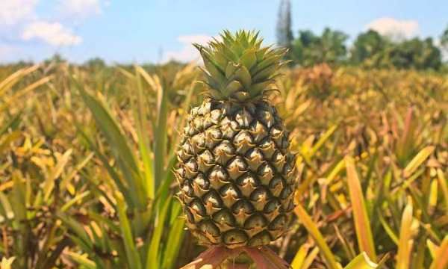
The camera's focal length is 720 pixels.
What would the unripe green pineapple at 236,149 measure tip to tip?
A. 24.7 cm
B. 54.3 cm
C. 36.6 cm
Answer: A
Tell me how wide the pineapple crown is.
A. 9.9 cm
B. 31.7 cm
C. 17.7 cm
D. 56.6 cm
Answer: A
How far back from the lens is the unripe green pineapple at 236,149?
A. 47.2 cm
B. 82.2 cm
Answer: B
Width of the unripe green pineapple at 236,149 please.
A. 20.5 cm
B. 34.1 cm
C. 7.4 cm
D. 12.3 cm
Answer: D
